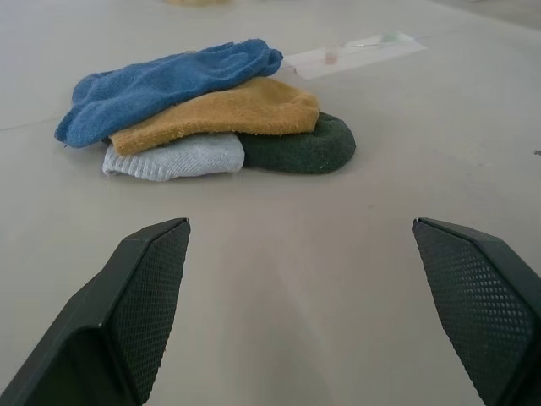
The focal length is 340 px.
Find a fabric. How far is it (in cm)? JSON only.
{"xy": [113, 101], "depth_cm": 23.0}
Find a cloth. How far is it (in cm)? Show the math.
Pixel: (201, 154)
Edge pixels: (102, 167), (242, 151)
Size in pixels = sqrt((242 - 102)^2 + (167 - 151)^2) = 141 px
True size: about 9.4 cm
Distance from the camera = focal length * true size / size in pixels = 340 * 9.4 / 141 = 22.7 cm
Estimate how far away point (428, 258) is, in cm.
9.6
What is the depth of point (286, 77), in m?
0.327
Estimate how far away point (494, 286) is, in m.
0.066
